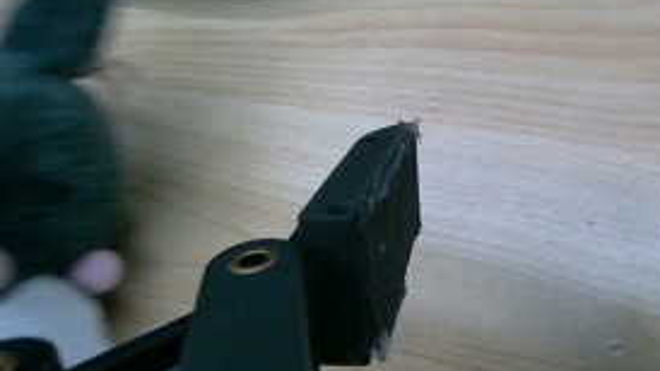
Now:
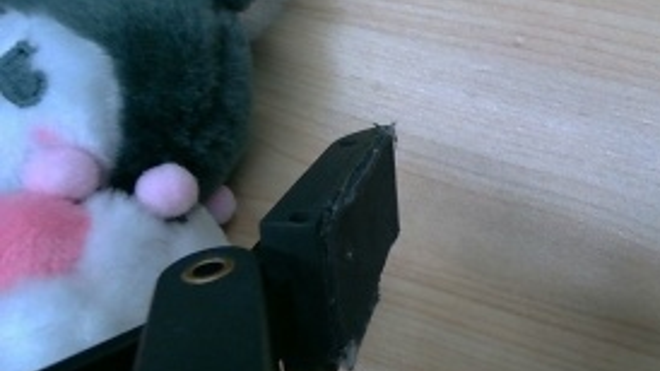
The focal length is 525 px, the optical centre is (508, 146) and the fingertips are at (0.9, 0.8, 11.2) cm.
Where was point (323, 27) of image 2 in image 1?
[258, 108]
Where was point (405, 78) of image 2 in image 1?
[330, 146]
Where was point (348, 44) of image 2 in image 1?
[279, 120]
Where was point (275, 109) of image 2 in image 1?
[208, 182]
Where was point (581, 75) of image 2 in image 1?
[490, 131]
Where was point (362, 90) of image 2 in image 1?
[290, 160]
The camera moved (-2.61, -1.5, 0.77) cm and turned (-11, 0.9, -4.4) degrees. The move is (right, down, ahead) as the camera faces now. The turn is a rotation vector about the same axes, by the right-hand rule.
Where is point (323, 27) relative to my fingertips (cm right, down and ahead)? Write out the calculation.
Match in image 1: (258, 108)
Lens distortion: small
With the camera's turn undone = (258, 108) rotated by (11, -0.9, 4.4) degrees = (246, -17)
Disparity in x = 246 − 323 = -77 px
Pixels from centre = 246 − 508 = -262 px
Depth = (focal length × move right − pixels from centre × move ahead) ÷ disparity = (525 × (-2.61) − (-262) × 0.77) ÷ (-77) = (-1370.25 − (-201.74)) ÷ (-77) = -1168.51 ÷ (-77) = 15.2 cm
Right of the camera = (x − centre x) × depth ÷ focal length = (323 − 508) × 15.2 ÷ 525 = -5.4 cm
Down from the camera = (y − centre y) × depth ÷ focal length = (27 − 146) × 15.2 ÷ 525 = -3.4 cm
From the fingertips = (right, down, depth) − fingertips = (-5.4, -3.4, 15.2) − (0.9, 0.8, 11.2) = (-6.3, -4.2, 4.0) cm
Between the fingers? no
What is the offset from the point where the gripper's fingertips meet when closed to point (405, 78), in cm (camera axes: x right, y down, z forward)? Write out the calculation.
Match in image 1: (330, 146)
Lens distortion: small
With the camera's turn undone = (330, 146) rotated by (11, -0.9, 4.4) degrees = (321, 29)
Disparity in x = 321 − 405 = -84 px
Pixels from centre = 321 − 508 = -187 px
Depth = (focal length × move right − pixels from centre × move ahead) ÷ disparity = (525 × (-2.61) − (-187) × 0.77) ÷ (-84) = (-1370.25 − (-143.99)) ÷ (-84) = -1226.26 ÷ (-84) = 14.6 cm
Right of the camera = (x − centre x) × depth ÷ focal length = (405 − 508) × 14.6 ÷ 525 = -2.9 cm
Down from the camera = (y − centre y) × depth ÷ focal length = (78 − 146) × 14.6 ÷ 525 = -1.9 cm
From the fingertips = (right, down, depth) − fingertips = (-2.9, -1.9, 14.6) − (0.9, 0.8, 11.2) = (-3.8, -2.7, 3.4) cm
Between the fingers? no
